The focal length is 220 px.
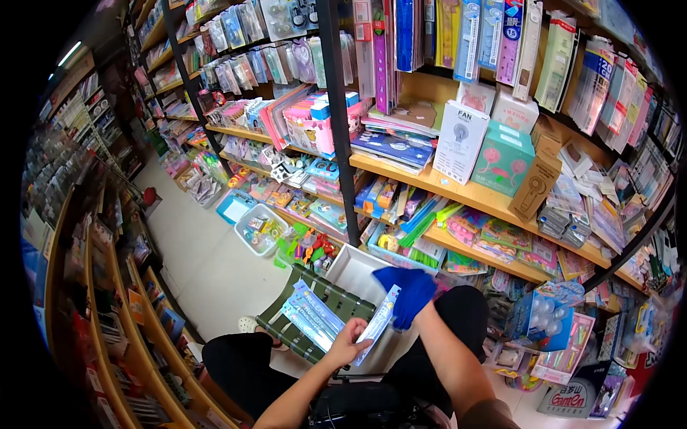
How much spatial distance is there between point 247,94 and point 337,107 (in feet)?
2.962

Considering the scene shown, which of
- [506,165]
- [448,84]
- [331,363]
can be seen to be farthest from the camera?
[448,84]

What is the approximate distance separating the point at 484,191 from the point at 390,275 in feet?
1.022

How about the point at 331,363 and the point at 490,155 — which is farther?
the point at 490,155

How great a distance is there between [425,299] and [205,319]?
1144mm

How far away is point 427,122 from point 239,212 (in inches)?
46.61

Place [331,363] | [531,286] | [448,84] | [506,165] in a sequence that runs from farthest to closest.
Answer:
[531,286], [448,84], [506,165], [331,363]

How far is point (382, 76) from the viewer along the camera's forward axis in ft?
1.433

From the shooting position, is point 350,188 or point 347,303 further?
point 350,188

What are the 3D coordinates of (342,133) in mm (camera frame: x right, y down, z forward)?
(-35, -207, 529)

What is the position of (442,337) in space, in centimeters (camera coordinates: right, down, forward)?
(16.9, 24.2, 36.2)

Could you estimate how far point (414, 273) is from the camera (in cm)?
49.9

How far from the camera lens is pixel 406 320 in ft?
1.425

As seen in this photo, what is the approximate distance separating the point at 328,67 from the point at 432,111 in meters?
0.322

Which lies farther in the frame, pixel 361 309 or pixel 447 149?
pixel 361 309

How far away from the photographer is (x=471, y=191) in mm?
488

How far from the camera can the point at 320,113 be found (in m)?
0.489

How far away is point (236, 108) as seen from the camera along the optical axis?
77.9cm

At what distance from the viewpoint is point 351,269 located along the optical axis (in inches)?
40.26

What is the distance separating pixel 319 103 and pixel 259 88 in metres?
0.763

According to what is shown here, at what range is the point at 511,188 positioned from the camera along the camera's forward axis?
0.453 metres

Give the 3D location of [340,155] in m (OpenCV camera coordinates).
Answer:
(-0.043, -0.162, 0.582)

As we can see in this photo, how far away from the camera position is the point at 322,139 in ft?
1.786
